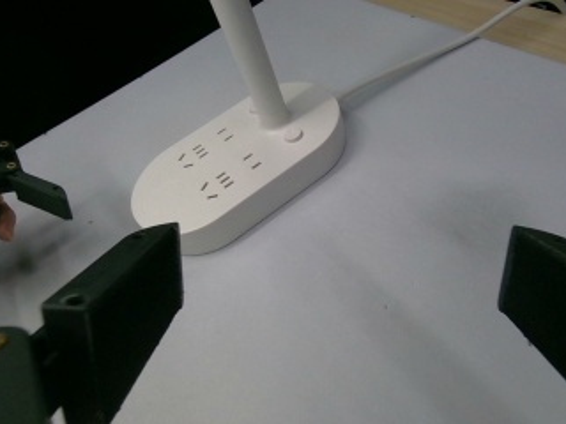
Comparing point (236,113) with point (16,166), the object at greater depth is point (236,113).
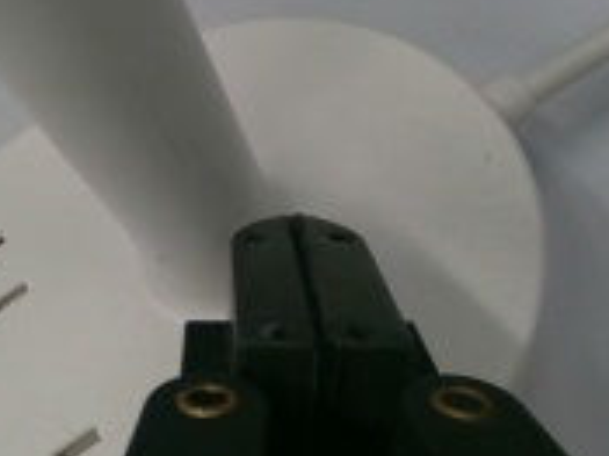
Comparing point (60,290) with point (60,78), the object at greater depth is point (60,290).
